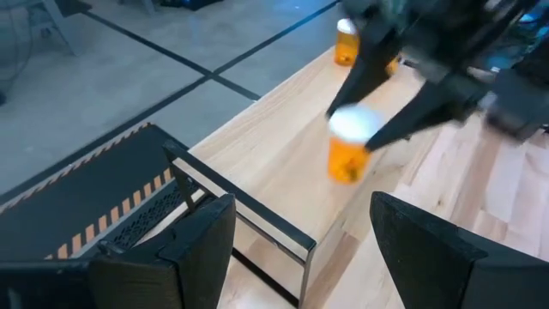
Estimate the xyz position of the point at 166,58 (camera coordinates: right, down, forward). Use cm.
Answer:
(-95.9, -85.6, 240.1)

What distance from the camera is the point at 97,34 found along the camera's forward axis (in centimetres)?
269.9

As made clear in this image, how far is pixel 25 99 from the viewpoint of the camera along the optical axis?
203.2cm

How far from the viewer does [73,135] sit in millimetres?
1780

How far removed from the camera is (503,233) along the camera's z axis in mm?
438

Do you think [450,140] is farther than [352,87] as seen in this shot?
Yes

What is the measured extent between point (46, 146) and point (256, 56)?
5.476 ft

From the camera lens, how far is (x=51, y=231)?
132.3cm

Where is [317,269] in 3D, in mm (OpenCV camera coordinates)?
(58, 160, 397)

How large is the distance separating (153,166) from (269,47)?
5.124 ft

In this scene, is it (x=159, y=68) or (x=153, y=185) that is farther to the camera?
(x=159, y=68)

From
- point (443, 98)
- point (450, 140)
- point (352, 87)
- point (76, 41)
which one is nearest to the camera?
point (443, 98)

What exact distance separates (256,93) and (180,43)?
1085mm

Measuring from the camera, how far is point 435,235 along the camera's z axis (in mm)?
69

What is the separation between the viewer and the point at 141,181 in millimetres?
1521

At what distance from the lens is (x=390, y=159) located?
0.54 meters

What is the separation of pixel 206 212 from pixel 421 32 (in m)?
0.22

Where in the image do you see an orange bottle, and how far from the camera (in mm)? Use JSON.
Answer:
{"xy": [348, 148], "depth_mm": 243}
